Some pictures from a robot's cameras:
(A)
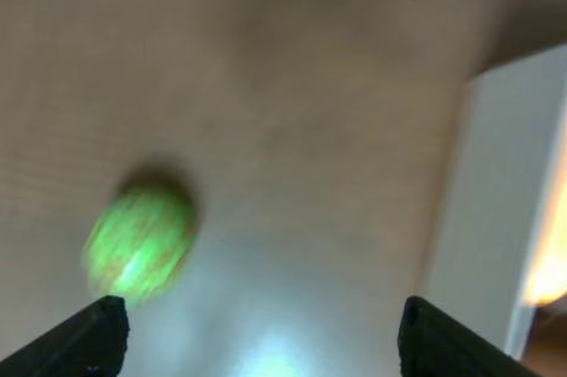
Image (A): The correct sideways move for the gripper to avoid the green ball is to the right.
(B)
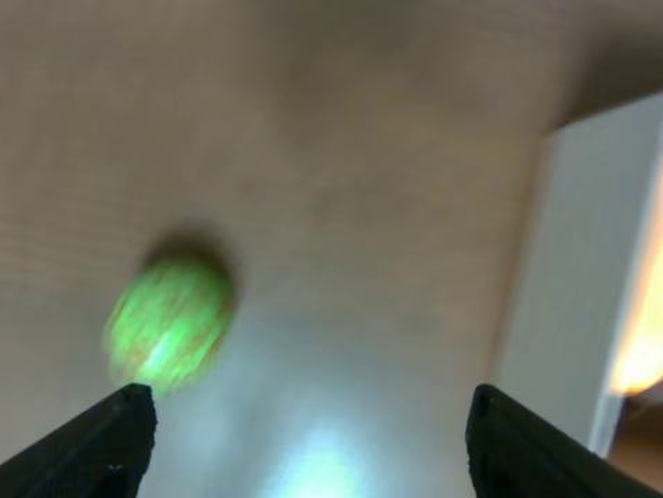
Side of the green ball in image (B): left.
